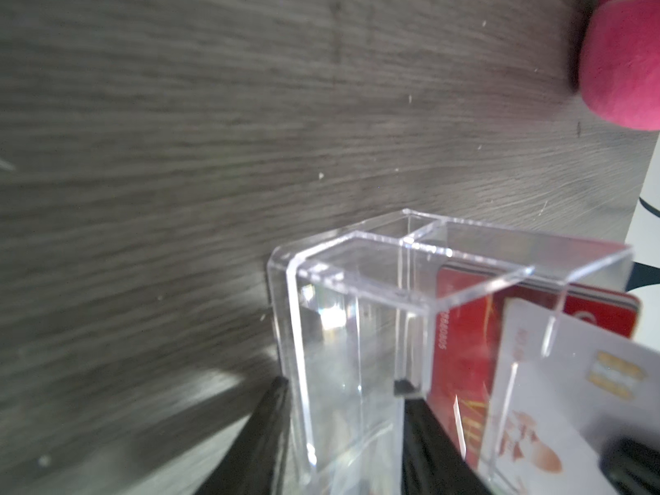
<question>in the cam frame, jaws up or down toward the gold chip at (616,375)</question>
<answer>Up</answer>
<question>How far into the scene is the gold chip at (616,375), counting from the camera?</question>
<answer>7.3 centimetres</answer>
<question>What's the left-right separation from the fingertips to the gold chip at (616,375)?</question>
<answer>7.4 centimetres to the right</answer>
